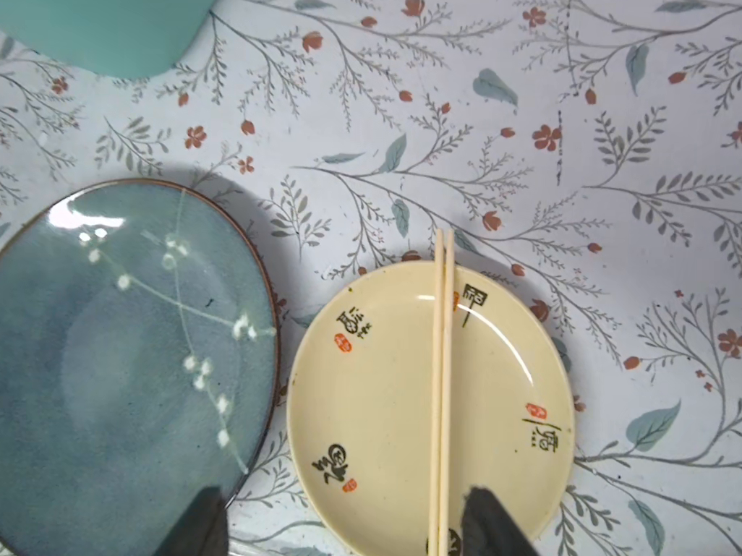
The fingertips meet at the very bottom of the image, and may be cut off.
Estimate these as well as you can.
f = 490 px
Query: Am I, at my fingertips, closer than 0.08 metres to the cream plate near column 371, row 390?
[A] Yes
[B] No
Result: [B]
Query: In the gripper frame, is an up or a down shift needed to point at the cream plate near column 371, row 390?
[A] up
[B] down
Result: [B]
